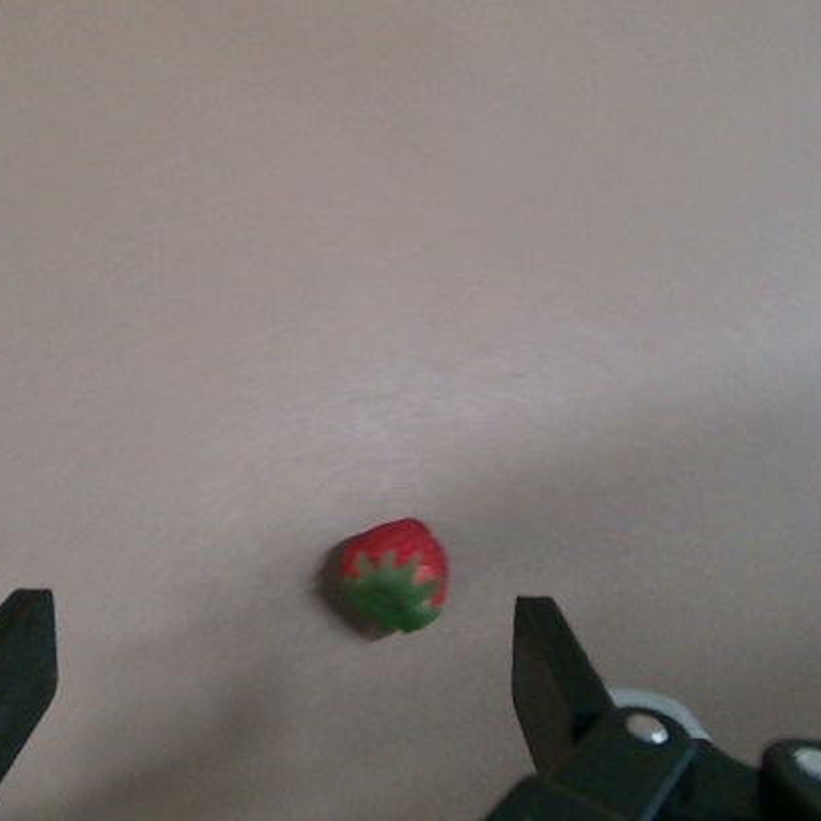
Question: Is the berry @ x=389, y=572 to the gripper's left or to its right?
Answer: Right for the berry @ x=389, y=572.

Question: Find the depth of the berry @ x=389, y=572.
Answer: Estimated at 21.6 cm.

